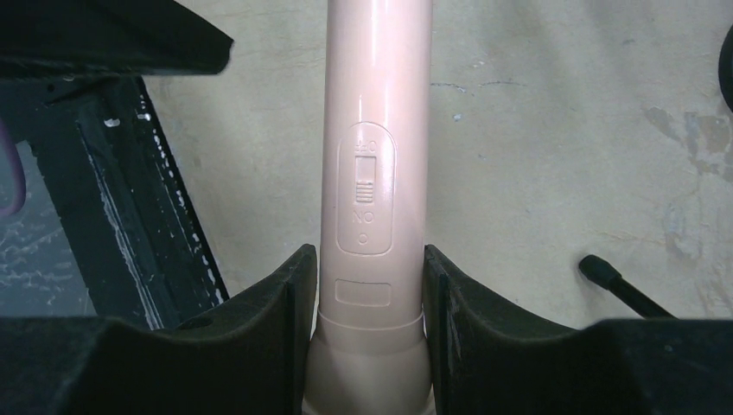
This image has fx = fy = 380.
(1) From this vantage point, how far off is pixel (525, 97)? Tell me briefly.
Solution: The depth of pixel (525, 97) is 287 millimetres.
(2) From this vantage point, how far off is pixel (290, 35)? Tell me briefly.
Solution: The depth of pixel (290, 35) is 300 millimetres.
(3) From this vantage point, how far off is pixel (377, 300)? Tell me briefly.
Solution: The depth of pixel (377, 300) is 111 millimetres.
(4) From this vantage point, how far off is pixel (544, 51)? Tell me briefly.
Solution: The depth of pixel (544, 51) is 283 millimetres.
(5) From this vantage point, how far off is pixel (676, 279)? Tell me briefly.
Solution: The depth of pixel (676, 279) is 286 millimetres.
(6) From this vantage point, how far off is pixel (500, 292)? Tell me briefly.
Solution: The depth of pixel (500, 292) is 299 millimetres.
